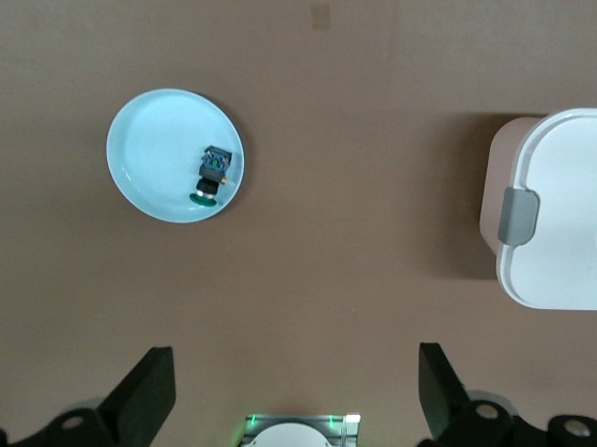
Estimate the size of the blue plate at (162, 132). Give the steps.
Real size ≈ 18.8 cm
Opposite edges: (107, 156), (243, 156)
Apparent size = 243 − 107 = 136 px
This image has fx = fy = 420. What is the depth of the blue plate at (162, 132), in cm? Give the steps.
Depth = focal length × real size ÷ apparent size = 420 × 18.8 ÷ 136 = 58.1 cm
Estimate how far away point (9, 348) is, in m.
0.669
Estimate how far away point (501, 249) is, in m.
0.477
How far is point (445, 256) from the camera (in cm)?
63.4
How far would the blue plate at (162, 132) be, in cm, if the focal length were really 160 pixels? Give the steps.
Depth = focal length × real size ÷ apparent size = 160 × 18.8 ÷ 136 = 22.1 cm
